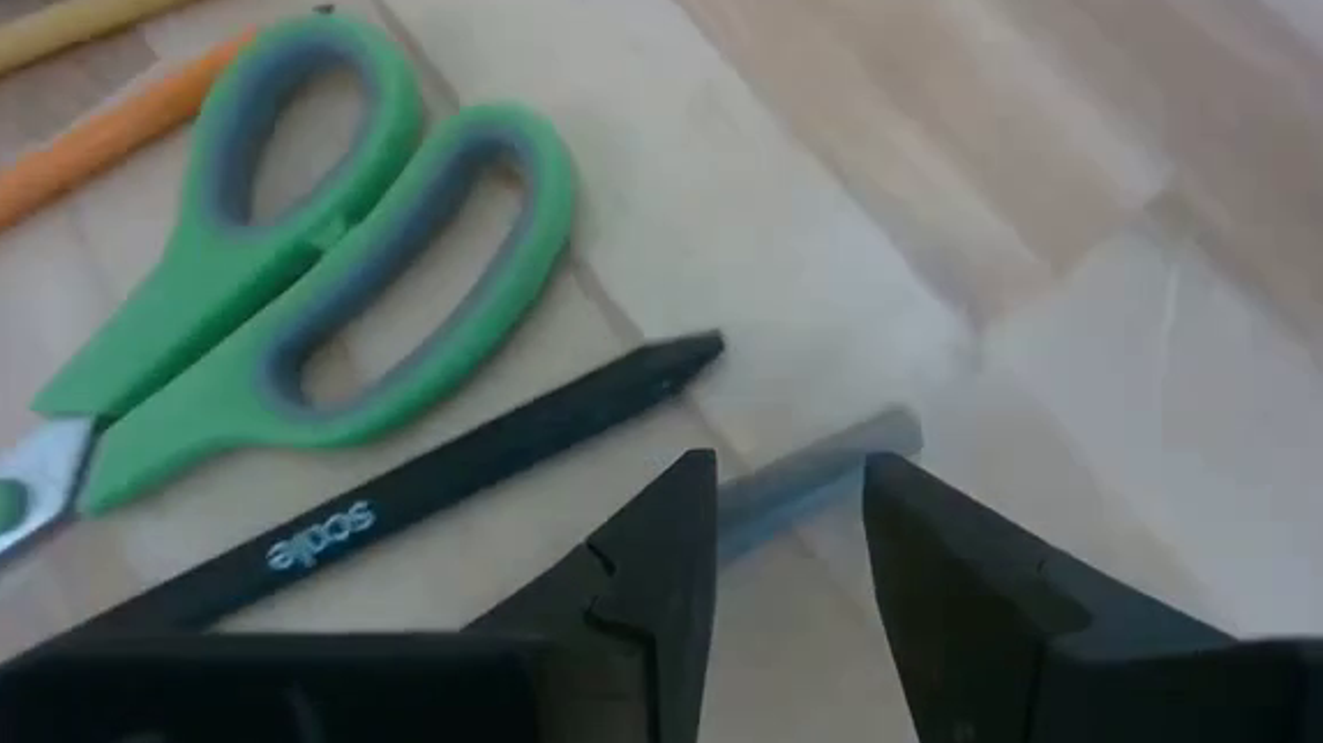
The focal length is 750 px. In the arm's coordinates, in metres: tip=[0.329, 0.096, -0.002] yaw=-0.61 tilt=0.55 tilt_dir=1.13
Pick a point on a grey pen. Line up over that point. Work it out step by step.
Grey pen: pixel (816, 469)
Where the gripper would land: (792, 478)
Gap right in the image ≈ 0.004 m
Gap up in the image ≈ 0.001 m
Image right, in the arm's axes = (cos(yaw), sin(yaw)) = (cos(-0.61), sin(-0.61)) = (0.820, -0.573)
Image up, in the arm's axes = (-sin(yaw), cos(yaw)) = (0.573, 0.820)
Move = gap right × image right + gap up × image up = 0.004 × (0.820, -0.573) + 0.001 × (0.573, 0.820) = (0.004, -0.001) m
Goal = tip + move = (0.329, 0.096) + (0.004, -0.001) = (0.333, 0.095) m
Length of the move = √(0.004² + (-0.001)²) = 0.004 m
Lined up before the move (within 0.02 m)? 0.004 < 0.02, so yes
